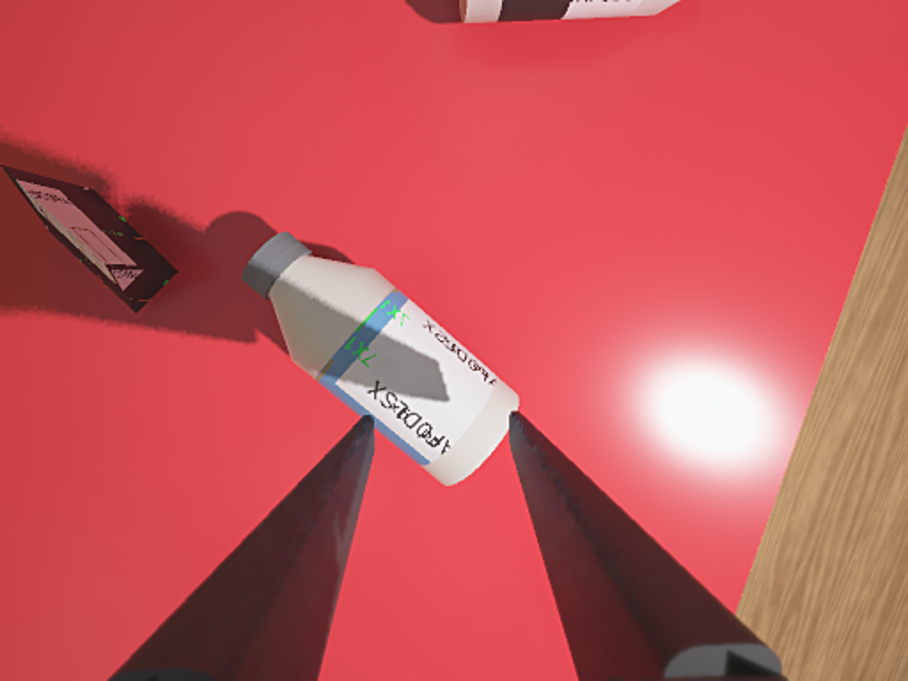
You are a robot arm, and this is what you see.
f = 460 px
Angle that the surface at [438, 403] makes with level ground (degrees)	10°
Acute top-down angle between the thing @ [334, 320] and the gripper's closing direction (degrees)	43°
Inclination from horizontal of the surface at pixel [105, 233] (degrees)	90°
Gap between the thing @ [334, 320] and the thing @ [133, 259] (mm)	44 millimetres
